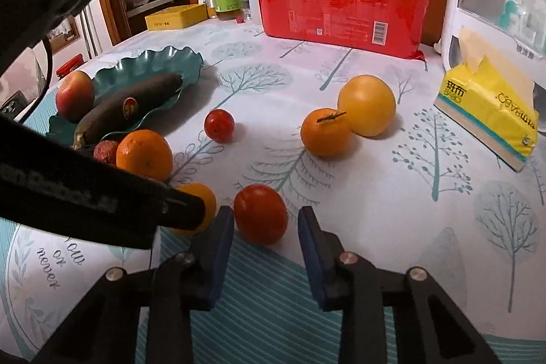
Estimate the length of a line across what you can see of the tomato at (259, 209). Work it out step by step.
Physical span ≈ 3.6 cm
Endpoints: (253, 184), (268, 244)
Apparent span = √((268 − 253)² + (244 − 184)²) = 62 px
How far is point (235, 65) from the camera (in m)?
0.33
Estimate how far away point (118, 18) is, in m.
1.01
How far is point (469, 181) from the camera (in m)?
0.15
